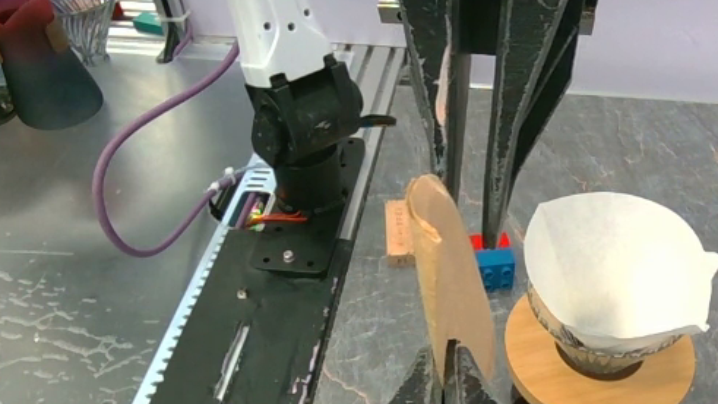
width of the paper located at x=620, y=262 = 9.9 centimeters
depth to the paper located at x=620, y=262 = 35.9 centimeters
